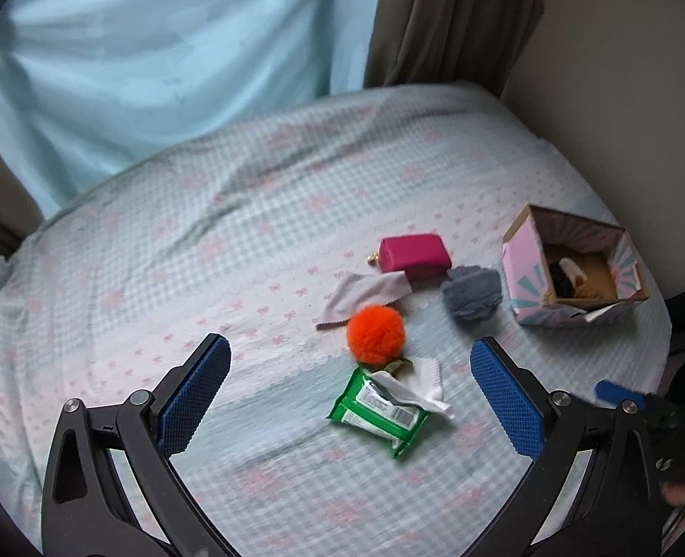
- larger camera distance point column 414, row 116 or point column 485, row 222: point column 414, row 116
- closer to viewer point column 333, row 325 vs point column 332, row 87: point column 333, row 325
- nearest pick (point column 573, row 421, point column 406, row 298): point column 573, row 421
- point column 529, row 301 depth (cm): 39
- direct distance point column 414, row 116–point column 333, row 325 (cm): 56
